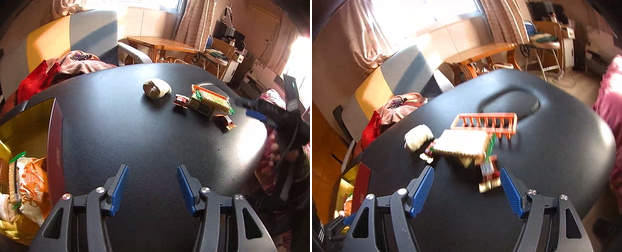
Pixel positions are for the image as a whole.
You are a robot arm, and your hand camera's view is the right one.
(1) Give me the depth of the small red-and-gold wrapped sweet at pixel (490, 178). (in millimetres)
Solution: 170 millimetres
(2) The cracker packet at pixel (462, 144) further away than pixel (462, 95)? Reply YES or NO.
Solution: NO
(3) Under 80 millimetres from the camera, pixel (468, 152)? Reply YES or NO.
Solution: NO
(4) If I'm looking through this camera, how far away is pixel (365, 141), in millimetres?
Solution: 641 millimetres
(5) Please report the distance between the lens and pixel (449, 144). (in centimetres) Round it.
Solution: 20 centimetres
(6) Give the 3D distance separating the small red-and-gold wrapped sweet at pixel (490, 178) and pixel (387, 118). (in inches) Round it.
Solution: 27 inches
